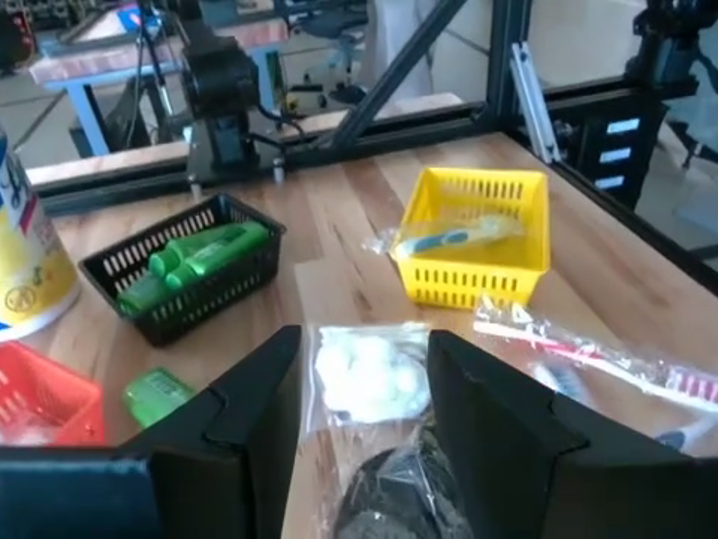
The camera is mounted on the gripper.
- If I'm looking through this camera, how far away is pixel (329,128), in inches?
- 26.8 in from the camera.
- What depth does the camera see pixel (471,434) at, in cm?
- Roughly 8.3 cm from the viewpoint.
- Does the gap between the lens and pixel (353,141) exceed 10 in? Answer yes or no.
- yes
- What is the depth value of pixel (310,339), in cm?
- Its depth is about 38.3 cm.
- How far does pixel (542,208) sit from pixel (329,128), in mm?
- My estimate is 363 mm.
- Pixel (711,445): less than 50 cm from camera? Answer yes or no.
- yes
